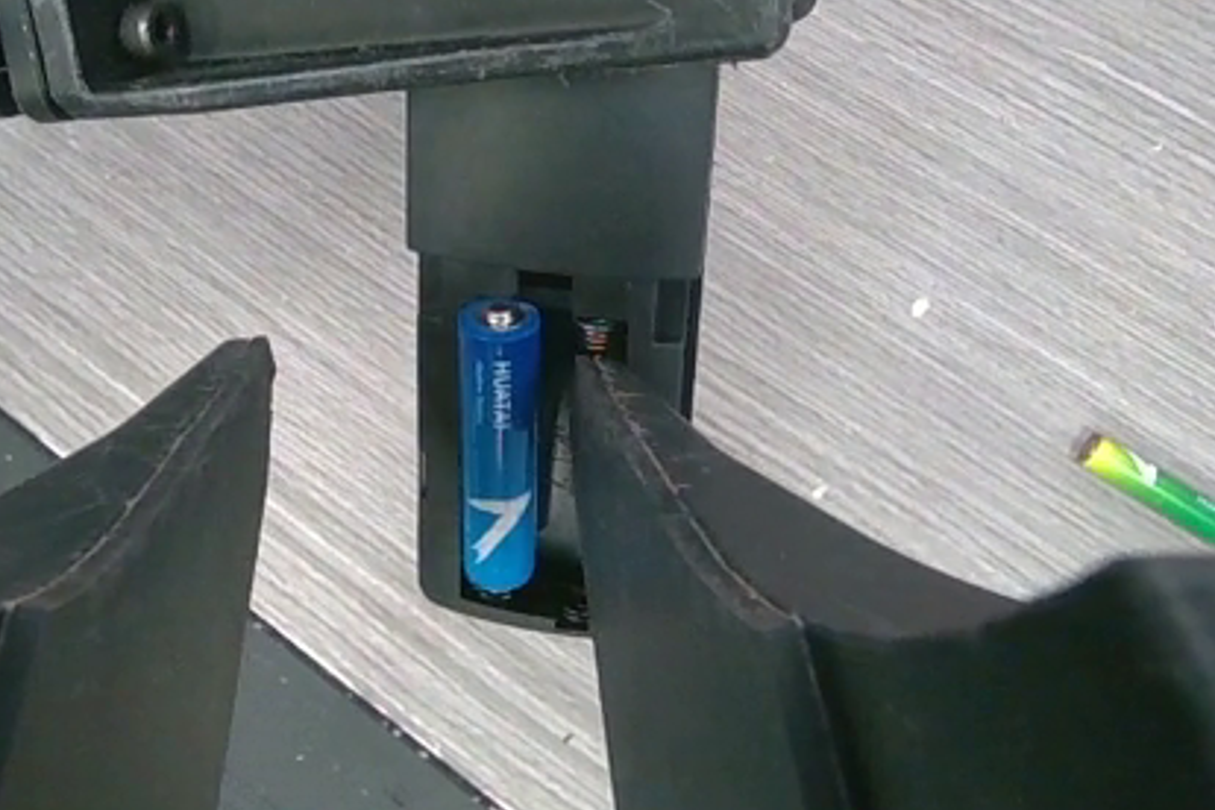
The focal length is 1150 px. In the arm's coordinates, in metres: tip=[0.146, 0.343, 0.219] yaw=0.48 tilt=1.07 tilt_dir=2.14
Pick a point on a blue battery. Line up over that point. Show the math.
Blue battery: at (500, 447)
Spot straight below the gripper: (423, 384)
Gap right in the picture: about 0.010 m
Gap up in the picture: about -0.009 m
Picture right, in the arm's axes = (cos(yaw), sin(yaw)) = (cos(0.48), sin(0.48)) = (0.887, 0.462)
Picture up, in the arm's axes = (-sin(yaw), cos(yaw)) = (-0.462, 0.887)
Move = gap right * picture right + gap up * picture up = 0.010 * (0.887, 0.462) + (-0.009) * (-0.462, 0.887) = (0.013, -0.003) m
Goal = tip + move = (0.146, 0.343) + (0.013, -0.003) = (0.159, 0.340) m
Length of the move = sqrt(0.013^2 + (-0.003)^2) = 0.013 m
Lined up before moving (within 0.02 m)? 0.013 < 0.02, so yes
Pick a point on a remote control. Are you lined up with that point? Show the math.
Remote control: at (564, 174)
Spot straight below the gripper: (423, 384)
Gap right in the picture: about 0.019 m
Gap up in the picture: about 0.024 m
Picture right, in the arm's axes = (cos(yaw), sin(yaw)) = (cos(0.48), sin(0.48)) = (0.887, 0.462)
Picture up, in the arm's axes = (-sin(yaw), cos(yaw)) = (-0.462, 0.887)
Move = gap right * picture right + gap up * picture up = 0.019 * (0.887, 0.462) + 0.024 * (-0.462, 0.887) = (0.006, 0.030) m
Goal = tip + move = (0.146, 0.343) + (0.006, 0.030) = (0.152, 0.373) m
Length of the move = sqrt(0.006^2 + 0.030^2) = 0.031 m
Lined up (within 0.02 m)? 0.031 >= 0.02, so no
